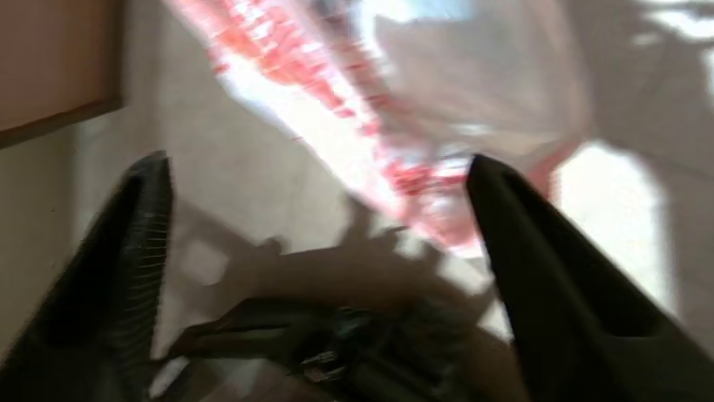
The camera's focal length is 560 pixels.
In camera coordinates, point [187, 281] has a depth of 85.3 cm.
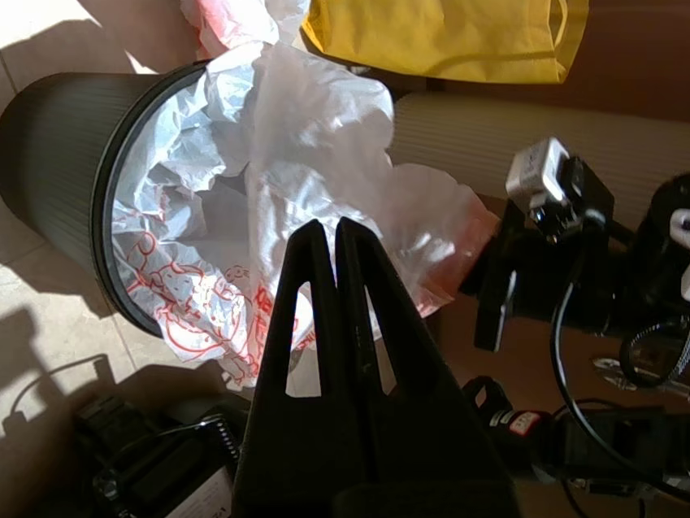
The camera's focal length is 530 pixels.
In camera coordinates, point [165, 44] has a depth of 65.7 cm.
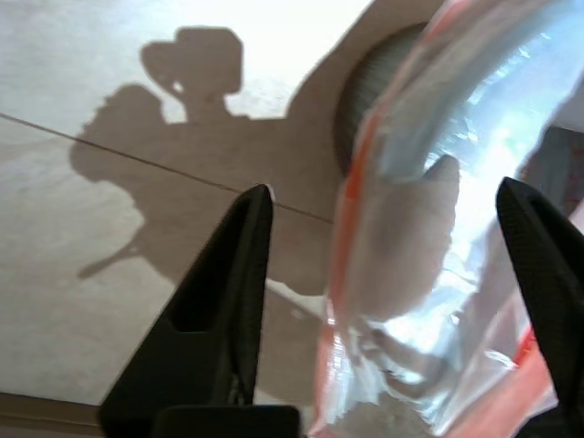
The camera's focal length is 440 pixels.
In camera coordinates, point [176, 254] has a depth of 44.8 cm.
